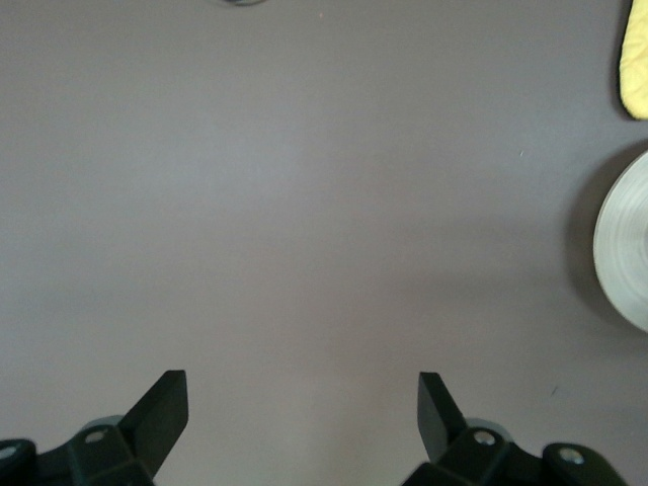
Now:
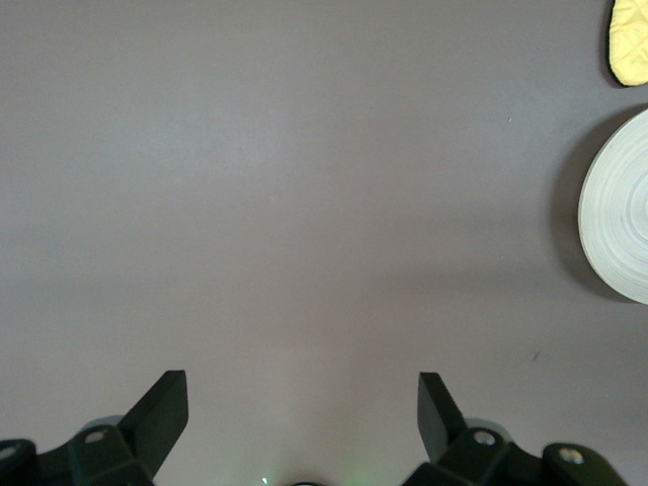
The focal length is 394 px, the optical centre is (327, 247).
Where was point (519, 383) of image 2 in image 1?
[537, 416]
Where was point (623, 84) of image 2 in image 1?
[635, 117]
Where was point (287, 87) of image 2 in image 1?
[302, 123]
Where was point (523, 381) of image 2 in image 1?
[541, 414]
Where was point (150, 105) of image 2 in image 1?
[172, 141]
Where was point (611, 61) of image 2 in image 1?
[622, 95]
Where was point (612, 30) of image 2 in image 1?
[622, 66]
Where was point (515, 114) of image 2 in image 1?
[527, 147]
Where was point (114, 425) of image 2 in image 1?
on the gripper
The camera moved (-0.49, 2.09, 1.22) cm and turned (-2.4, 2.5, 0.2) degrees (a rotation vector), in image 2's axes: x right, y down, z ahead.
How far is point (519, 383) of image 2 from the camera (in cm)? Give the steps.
Same point in image 1: (537, 416)
Lens distortion: small
Corrected for the turn = (537, 416) rotated by (2.4, -2.5, -0.2) degrees = (513, 393)
Disparity in y = 393 − 383 = 10 px
Pixels from centre = 393 − 247 = 146 px
Depth = (focal length × move down − pixels from centre × move ahead) ÷ disparity = (394 × 2.09 − 146 × 1.22) ÷ 10 = (823.46 − 178.12) ÷ 10 = 645.34 ÷ 10 = 64.5 cm
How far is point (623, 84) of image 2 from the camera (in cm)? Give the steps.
Same point in image 1: (635, 117)
Lens distortion: small
Corrected for the turn = (635, 117) rotated by (2.4, -2.5, -0.2) degrees = (612, 102)
Disparity in y = 102 − 84 = 18 px
Pixels from centre = 102 − 247 = -145 px
Depth = (focal length × move down − pixels from centre × move ahead) ÷ disparity = (394 × 2.09 − (-145) × 1.22) ÷ 18 = (823.46 − (-176.9)) ÷ 18 = 1000.36 ÷ 18 = 55.6 cm
